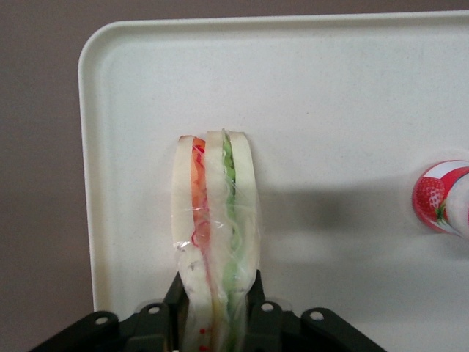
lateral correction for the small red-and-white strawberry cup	right by 134 millimeters
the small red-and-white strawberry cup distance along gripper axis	11 millimeters
